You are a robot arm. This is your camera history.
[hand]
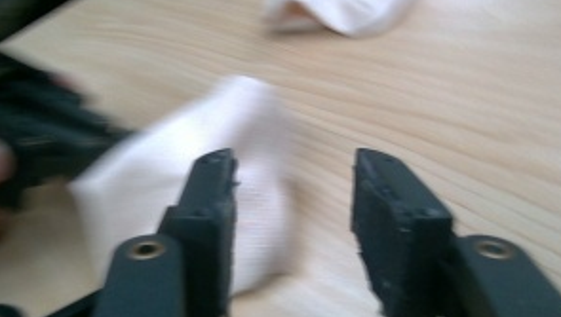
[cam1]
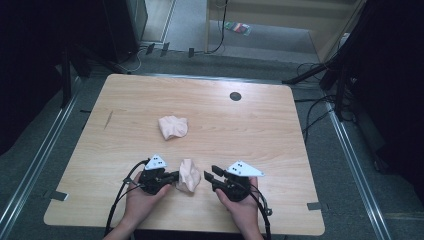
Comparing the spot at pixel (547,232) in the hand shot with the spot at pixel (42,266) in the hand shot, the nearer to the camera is the spot at pixel (547,232) in the hand shot.
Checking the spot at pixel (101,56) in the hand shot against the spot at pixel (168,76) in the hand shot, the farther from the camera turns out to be the spot at pixel (101,56) in the hand shot.
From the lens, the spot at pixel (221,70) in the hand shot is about 28.1 cm away.
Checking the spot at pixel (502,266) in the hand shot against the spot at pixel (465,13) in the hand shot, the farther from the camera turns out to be the spot at pixel (465,13) in the hand shot.
